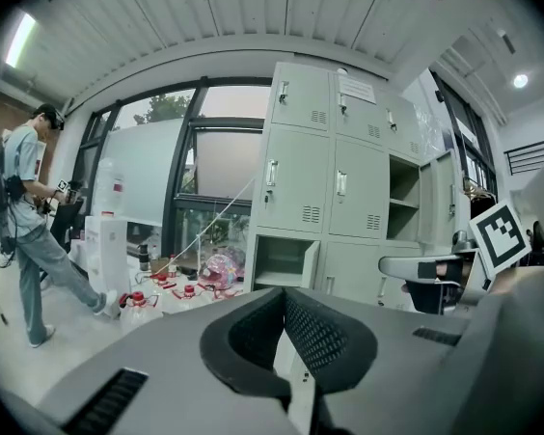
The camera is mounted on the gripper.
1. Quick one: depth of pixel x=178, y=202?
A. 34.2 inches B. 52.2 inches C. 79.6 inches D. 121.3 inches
B.
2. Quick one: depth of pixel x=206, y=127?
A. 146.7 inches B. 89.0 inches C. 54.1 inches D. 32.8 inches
C.
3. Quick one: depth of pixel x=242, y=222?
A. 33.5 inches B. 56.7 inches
B.
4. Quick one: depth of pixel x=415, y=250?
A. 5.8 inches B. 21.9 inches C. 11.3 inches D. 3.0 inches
B.
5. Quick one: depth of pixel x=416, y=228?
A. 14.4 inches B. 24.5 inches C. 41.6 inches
B.
